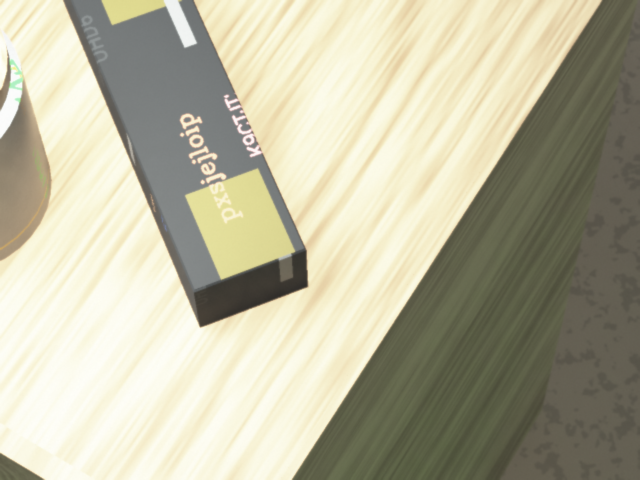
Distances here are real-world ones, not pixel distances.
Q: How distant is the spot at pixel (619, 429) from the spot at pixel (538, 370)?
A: 0.164 m
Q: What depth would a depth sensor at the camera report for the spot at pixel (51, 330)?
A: 0.886 m
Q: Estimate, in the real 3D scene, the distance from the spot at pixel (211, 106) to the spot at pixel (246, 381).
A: 0.121 m
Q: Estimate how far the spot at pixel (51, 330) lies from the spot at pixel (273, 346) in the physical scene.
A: 0.097 m
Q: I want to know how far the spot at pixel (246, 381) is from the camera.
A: 0.875 m
